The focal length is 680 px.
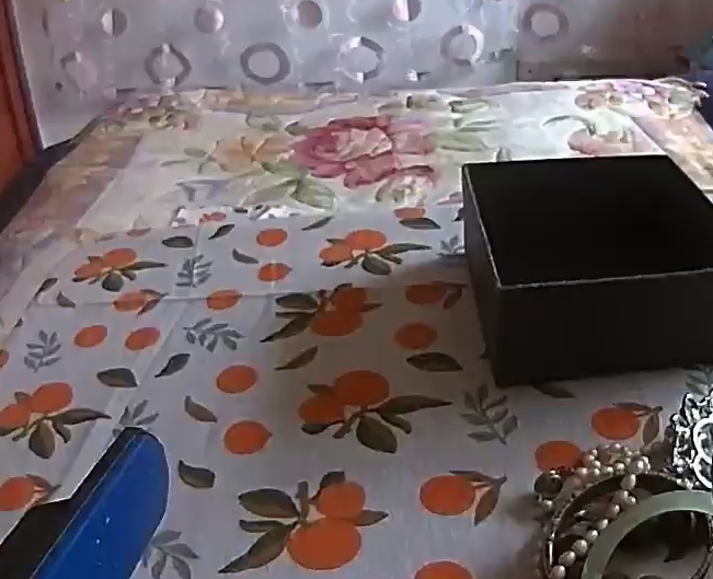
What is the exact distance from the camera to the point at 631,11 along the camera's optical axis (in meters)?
1.981

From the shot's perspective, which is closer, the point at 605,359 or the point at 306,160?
the point at 605,359

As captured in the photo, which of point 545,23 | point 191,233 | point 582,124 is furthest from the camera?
point 545,23

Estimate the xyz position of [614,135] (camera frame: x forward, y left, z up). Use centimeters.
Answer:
(119.4, -49.0, 29.3)

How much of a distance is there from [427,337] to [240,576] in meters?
0.157

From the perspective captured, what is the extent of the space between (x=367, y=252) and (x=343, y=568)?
0.221m

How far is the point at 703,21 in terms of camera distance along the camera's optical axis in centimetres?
198.9

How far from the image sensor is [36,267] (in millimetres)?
829

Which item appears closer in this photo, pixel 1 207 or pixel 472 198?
pixel 472 198

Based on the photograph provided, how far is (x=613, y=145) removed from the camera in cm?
116.6

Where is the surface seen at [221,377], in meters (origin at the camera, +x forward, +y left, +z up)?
(0.330, 0.067, -0.044)

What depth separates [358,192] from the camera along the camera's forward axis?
109.0 centimetres

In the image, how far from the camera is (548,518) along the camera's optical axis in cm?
24.1

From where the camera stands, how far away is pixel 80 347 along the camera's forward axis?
14.20 inches

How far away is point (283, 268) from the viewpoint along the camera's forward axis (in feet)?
1.348

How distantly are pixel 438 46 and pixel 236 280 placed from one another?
6.254ft

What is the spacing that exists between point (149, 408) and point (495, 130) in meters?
1.060

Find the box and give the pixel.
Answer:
[606, 263]
